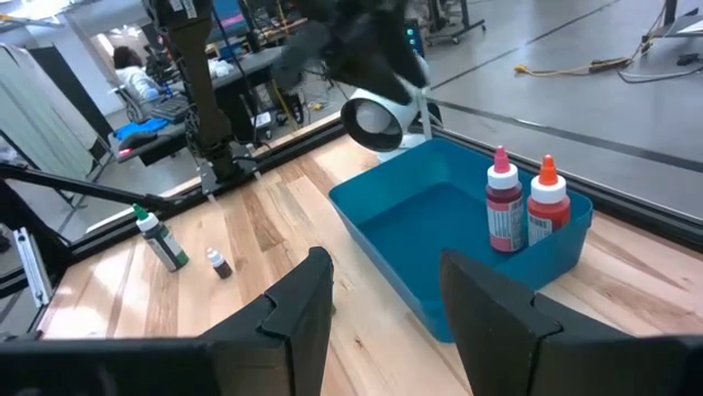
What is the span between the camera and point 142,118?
1.36 metres

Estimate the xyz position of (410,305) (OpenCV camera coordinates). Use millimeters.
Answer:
(58, 105, 360)

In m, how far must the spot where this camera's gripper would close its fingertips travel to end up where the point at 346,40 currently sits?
0.22

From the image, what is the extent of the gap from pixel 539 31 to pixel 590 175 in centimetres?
280.9

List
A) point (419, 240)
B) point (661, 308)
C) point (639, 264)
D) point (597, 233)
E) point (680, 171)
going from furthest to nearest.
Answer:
point (680, 171) > point (419, 240) > point (597, 233) > point (639, 264) > point (661, 308)

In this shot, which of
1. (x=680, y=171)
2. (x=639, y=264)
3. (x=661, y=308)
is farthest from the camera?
(x=680, y=171)

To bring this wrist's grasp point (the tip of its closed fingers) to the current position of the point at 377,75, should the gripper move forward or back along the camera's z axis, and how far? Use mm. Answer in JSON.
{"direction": "forward", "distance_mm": 197}

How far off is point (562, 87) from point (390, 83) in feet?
10.44

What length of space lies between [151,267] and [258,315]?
0.63 metres

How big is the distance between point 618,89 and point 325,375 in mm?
3139

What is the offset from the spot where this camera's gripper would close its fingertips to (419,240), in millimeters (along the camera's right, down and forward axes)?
(74, 32, 346)

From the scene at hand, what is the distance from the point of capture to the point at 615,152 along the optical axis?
2022 mm

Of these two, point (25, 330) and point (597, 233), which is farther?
point (25, 330)

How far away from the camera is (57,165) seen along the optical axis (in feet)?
11.74

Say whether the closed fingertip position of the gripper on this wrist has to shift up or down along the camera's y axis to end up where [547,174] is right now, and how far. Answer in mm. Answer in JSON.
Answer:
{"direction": "up", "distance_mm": 41}

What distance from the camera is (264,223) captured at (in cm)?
60.9

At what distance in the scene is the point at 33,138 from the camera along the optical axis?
11.219 feet

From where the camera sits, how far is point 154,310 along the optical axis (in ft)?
1.64

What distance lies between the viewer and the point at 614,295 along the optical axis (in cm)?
31.7

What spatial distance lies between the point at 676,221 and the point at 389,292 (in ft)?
0.96

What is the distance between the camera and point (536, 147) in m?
2.31

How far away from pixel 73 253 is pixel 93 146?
14.706 ft

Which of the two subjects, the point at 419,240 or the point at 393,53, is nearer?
the point at 393,53

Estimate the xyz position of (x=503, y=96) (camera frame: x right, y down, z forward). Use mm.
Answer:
(1302, -895, 3077)

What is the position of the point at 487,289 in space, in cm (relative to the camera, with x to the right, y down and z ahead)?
(2.9, 1.9, 7.7)

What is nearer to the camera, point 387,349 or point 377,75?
point 377,75

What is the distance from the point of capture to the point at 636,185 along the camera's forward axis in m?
1.76
